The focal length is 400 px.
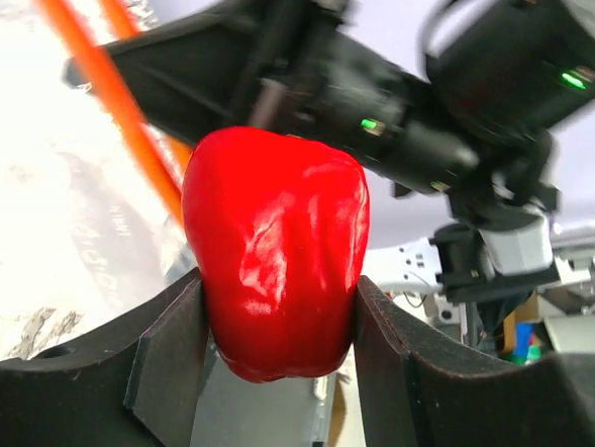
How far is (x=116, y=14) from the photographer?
0.179 metres

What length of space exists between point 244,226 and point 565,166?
2.633 feet

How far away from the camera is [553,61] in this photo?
155 millimetres

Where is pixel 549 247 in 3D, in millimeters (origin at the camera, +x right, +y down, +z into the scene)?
(248, 23, 388)

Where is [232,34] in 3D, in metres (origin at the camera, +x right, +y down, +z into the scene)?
(-0.029, -0.084, 0.177)

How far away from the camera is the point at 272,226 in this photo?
4.59 inches

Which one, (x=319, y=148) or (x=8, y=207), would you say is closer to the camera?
(x=319, y=148)

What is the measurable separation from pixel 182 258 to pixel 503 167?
45.1 centimetres

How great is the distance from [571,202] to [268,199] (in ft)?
2.796

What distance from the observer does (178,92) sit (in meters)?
0.191

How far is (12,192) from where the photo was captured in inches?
14.10

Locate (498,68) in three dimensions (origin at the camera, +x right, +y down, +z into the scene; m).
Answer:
(0.085, -0.065, 0.167)

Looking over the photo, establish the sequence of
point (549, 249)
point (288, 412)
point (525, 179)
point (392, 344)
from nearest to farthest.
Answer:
point (392, 344) → point (525, 179) → point (549, 249) → point (288, 412)

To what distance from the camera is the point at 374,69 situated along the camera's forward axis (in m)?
0.192

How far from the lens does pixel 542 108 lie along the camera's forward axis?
0.572ft

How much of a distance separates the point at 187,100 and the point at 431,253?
37.7 centimetres

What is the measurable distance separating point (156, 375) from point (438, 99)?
6.90 inches

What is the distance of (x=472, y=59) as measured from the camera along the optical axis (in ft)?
0.570

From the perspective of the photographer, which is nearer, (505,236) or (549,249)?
(505,236)

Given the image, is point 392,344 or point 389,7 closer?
point 392,344

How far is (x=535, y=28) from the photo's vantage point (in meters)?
0.152

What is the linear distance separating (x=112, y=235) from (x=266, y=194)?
397 millimetres

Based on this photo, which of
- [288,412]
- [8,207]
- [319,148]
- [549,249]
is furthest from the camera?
[288,412]
